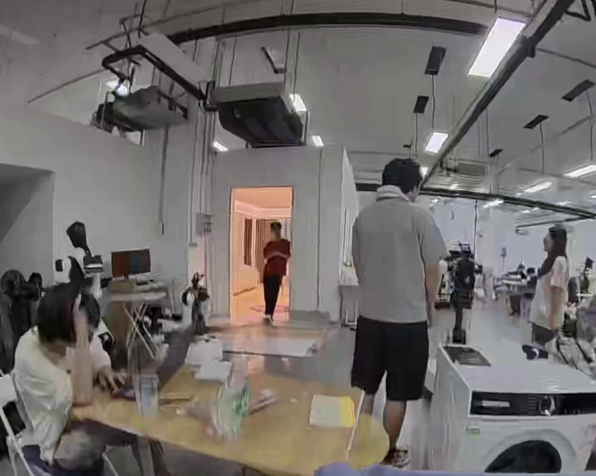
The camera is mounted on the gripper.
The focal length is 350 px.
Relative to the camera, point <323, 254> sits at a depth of 6.0 m.
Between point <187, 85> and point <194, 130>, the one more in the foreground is point <187, 85>.
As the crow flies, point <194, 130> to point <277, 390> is 5.5 m.
